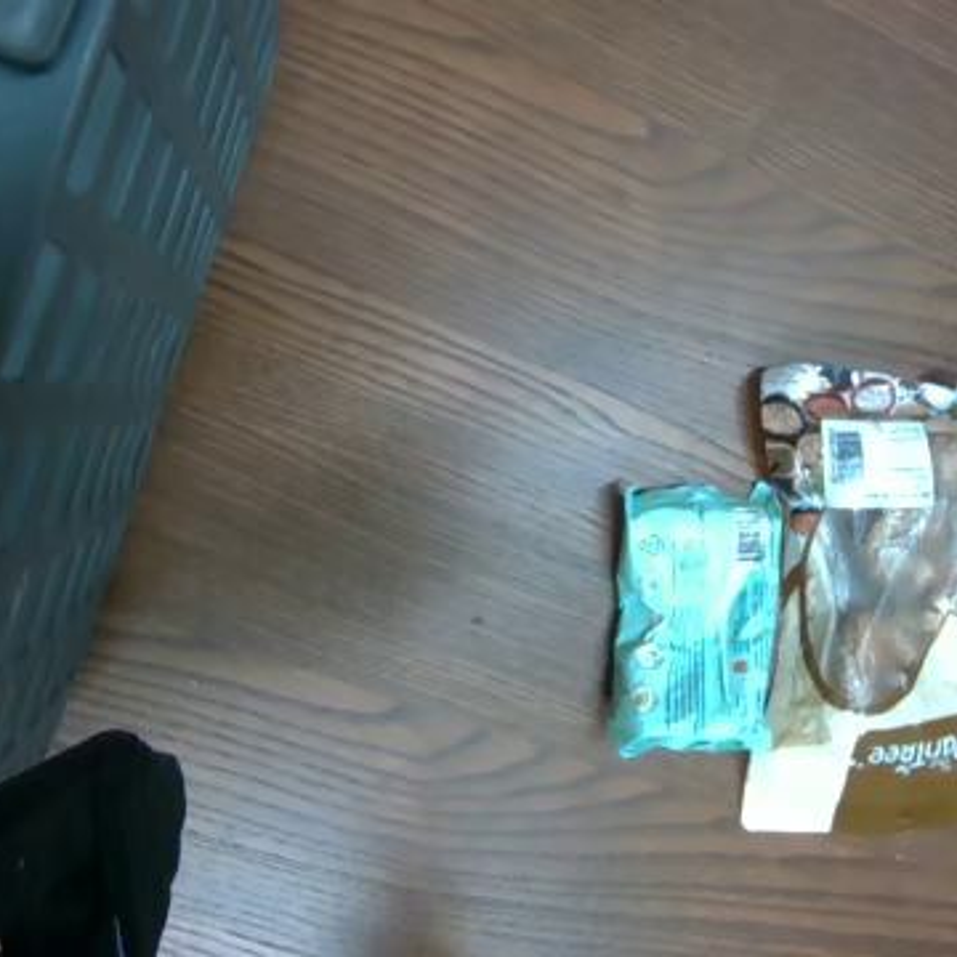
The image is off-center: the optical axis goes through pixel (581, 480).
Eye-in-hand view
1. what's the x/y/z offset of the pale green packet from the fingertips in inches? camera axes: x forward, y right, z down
11.3, 2.2, -0.4
